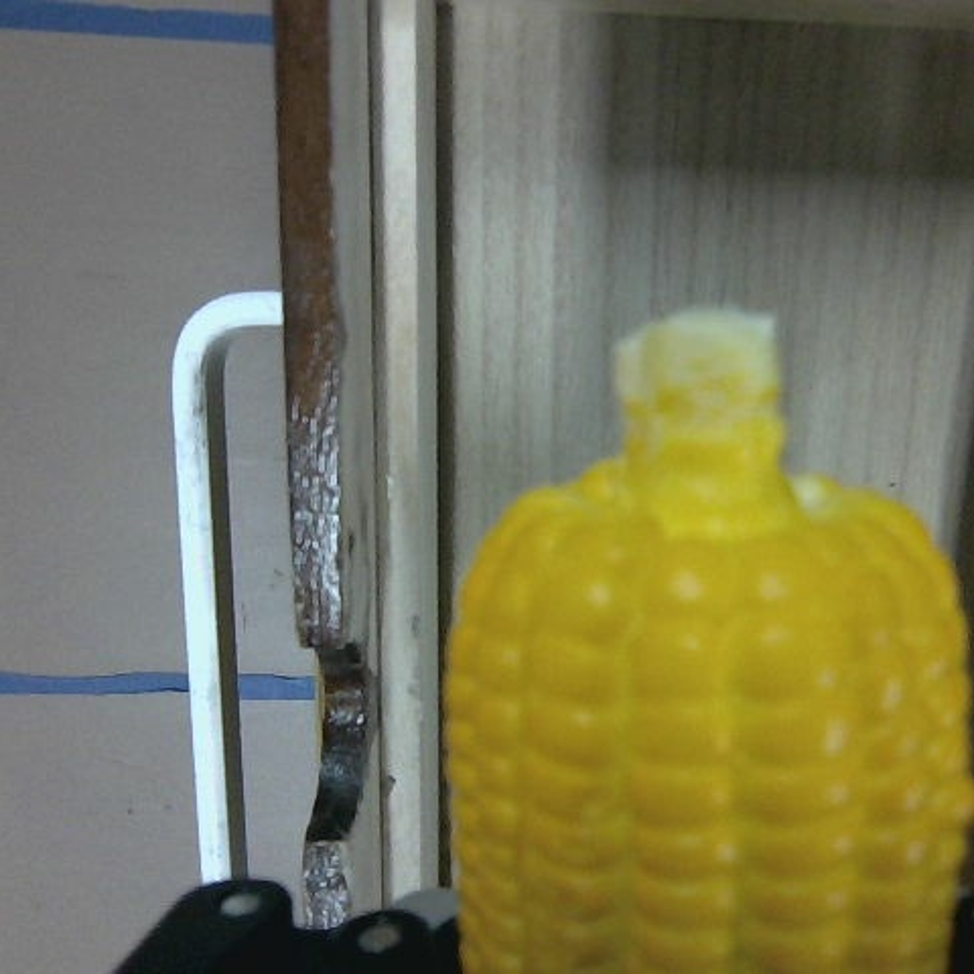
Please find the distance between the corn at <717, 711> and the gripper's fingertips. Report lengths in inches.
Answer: Approx. 3.4 inches
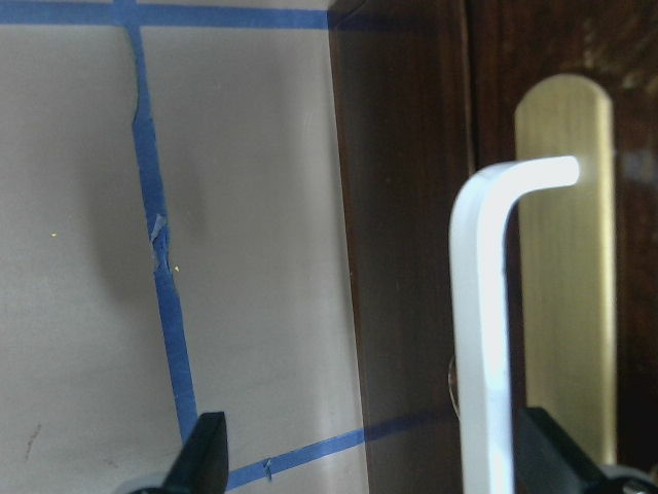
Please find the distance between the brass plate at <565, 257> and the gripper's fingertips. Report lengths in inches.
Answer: Approx. 3.2 inches
